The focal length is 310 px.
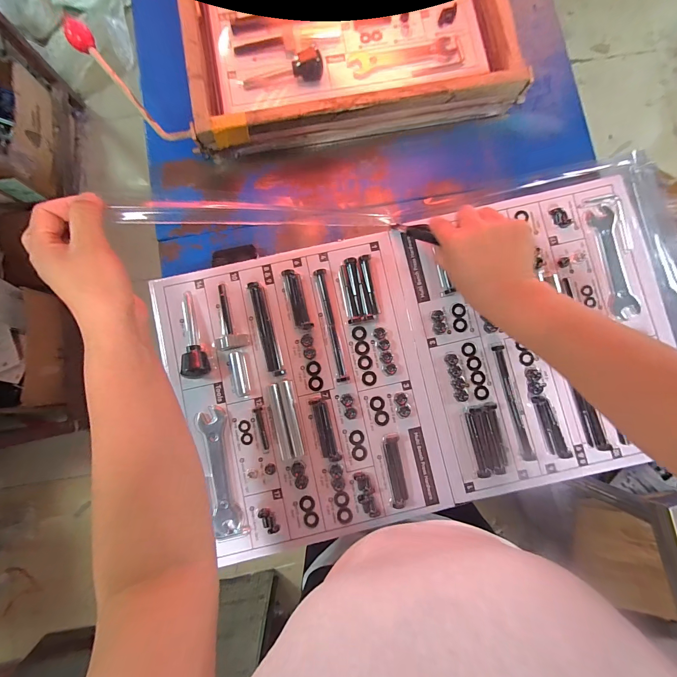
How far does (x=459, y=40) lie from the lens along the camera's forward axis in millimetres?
476

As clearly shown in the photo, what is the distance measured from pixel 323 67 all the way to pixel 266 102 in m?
0.10

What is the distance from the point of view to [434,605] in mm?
206

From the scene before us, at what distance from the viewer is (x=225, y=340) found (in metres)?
0.42

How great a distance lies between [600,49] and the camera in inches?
73.19

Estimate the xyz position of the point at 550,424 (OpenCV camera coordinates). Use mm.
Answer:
(278, 113, 406)

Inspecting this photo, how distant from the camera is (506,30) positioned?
447 mm

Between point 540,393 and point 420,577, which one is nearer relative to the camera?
point 420,577

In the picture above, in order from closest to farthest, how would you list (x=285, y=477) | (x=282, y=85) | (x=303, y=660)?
(x=303, y=660) < (x=285, y=477) < (x=282, y=85)

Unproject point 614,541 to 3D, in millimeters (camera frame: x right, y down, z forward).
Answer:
(850, 627, 952)

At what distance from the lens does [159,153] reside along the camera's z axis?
1.591ft

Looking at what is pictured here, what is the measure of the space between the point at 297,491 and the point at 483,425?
0.26m

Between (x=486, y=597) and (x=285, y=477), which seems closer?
(x=486, y=597)

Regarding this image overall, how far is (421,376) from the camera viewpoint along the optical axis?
0.43 meters

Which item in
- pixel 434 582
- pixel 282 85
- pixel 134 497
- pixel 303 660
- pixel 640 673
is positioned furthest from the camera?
pixel 282 85

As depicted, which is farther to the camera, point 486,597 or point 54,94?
point 54,94

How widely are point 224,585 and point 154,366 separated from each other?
1.42 m

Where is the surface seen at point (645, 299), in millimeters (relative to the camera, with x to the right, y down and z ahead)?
(420, -53, 426)

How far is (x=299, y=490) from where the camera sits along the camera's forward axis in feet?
1.35

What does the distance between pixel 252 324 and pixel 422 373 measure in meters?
0.24

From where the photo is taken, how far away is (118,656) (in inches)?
8.20

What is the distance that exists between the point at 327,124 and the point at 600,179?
39.8 centimetres

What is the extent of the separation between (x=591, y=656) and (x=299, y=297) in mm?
394
